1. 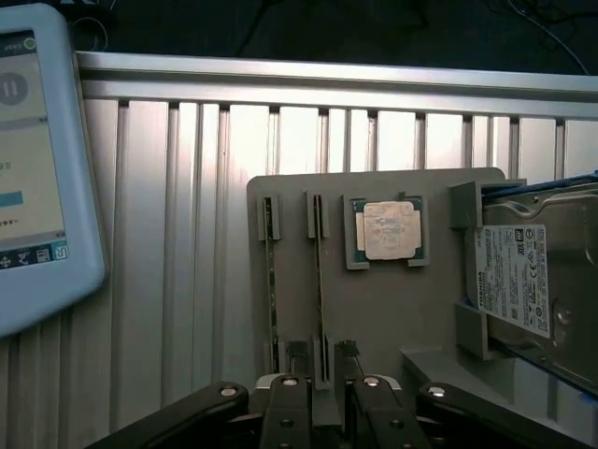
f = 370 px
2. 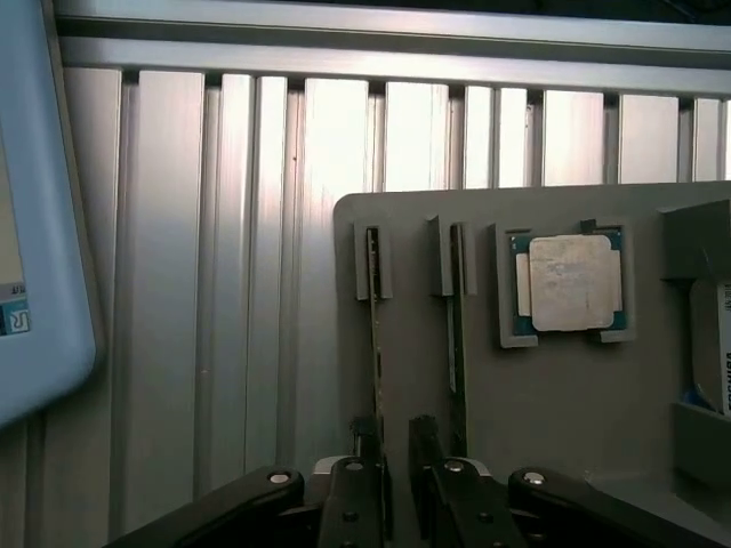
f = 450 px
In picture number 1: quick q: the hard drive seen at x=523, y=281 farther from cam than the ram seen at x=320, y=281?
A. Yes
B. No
B.

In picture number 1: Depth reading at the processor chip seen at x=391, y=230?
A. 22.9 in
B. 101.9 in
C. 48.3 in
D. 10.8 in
D.

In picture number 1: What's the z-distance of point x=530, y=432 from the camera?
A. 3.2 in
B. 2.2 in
A.

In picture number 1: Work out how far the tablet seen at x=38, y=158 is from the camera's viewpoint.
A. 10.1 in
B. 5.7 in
A.

